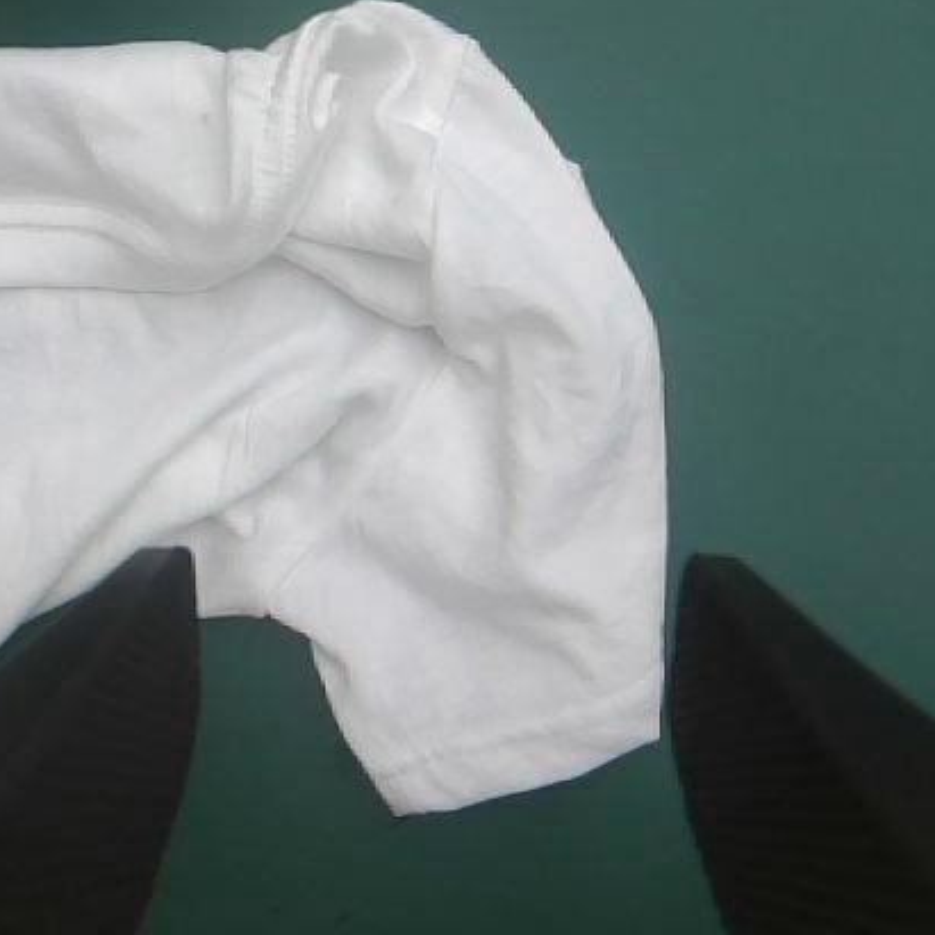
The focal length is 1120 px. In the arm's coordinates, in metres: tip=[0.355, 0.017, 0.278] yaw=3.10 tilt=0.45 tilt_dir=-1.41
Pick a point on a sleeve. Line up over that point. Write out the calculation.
Sleeve: pixel (474, 592)
Spot straight below the gripper: (487, 503)
Offset right in the image ≈ -0.003 m
Offset up in the image ≈ -0.024 m
Image right, in the arm's axes = (cos(yaw), sin(yaw)) = (cos(3.10), sin(3.10)) = (-0.999, 0.042)
Image up, in the arm's axes = (-sin(yaw), cos(yaw)) = (-0.042, -0.999)
Move = offset right × image right + offset up × image up = -0.003 × (-0.999, 0.042) + (-0.024) × (-0.042, -0.999) = (0.004, 0.024) m
New position = tip + move = (0.355, 0.017) + (0.004, 0.024) = (0.359, 0.041) m
Distance to move = √(0.004² + 0.024²) = 0.024 m
Lined up already (within 0.02 m)? 0.024 ≥ 0.02, so no
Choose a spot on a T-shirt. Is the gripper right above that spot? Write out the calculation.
T-shirt: pixel (292, 310)
Spot straight below the gripper: (487, 503)
Offset right in the image ≈ -0.056 m
Offset up in the image ≈ 0.053 m
Image right, in the arm's axes = (cos(yaw), sin(yaw)) = (cos(3.10), sin(3.10)) = (-0.999, 0.042)
Image up, in the arm's axes = (-sin(yaw), cos(yaw)) = (-0.042, -0.999)
Move = offset right × image right + offset up × image up = -0.056 × (-0.999, 0.042) + 0.053 × (-0.042, -0.999) = (0.054, -0.055) m
New position = tip + move = (0.355, 0.017) + (0.054, -0.055) = (0.409, -0.038) m
Distance to move = √(0.054² + (-0.055)²) = 0.077 m
Lined up (within 0.02 m)? 0.077 ≥ 0.02, so no
